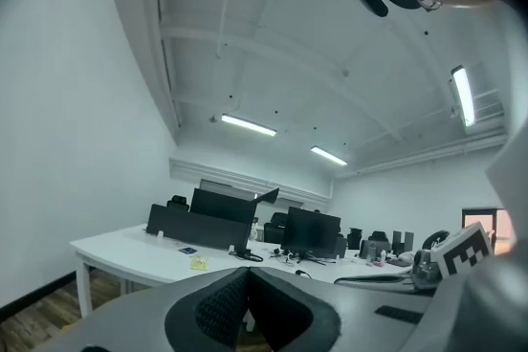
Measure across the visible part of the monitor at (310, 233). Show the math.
True span: about 35.6 cm
Edges: (307, 252), (315, 212)
Span in the image = sqrt((315 - 307)^2 + (252 - 212)^2) = 41 px
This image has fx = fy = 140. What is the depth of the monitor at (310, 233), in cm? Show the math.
Depth = focal length * true span / span in the image = 140 * 35.6 / 41 = 121.6 cm
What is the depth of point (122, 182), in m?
1.661
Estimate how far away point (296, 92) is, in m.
2.355
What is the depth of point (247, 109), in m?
3.092
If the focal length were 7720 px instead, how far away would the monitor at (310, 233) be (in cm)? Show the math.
Depth = focal length * true span / span in the image = 7720 * 35.6 / 41 = 6703.2 cm
